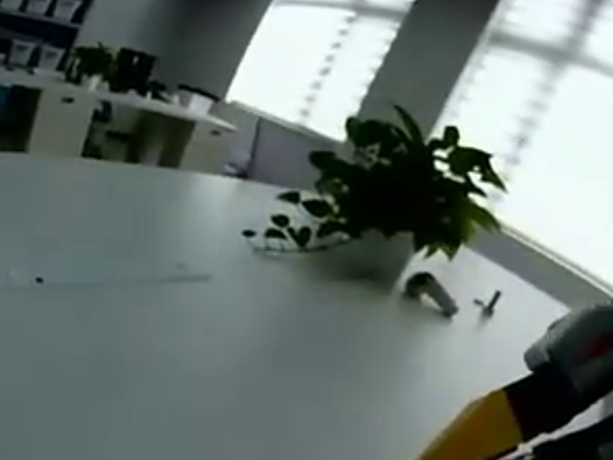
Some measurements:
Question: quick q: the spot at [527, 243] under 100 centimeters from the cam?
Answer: No

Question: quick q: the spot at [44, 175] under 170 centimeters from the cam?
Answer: Yes

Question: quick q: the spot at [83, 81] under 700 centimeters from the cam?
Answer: Yes

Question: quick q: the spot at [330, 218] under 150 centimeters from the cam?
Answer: Yes

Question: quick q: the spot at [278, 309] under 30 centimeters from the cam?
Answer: No

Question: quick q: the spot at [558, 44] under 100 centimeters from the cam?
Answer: No

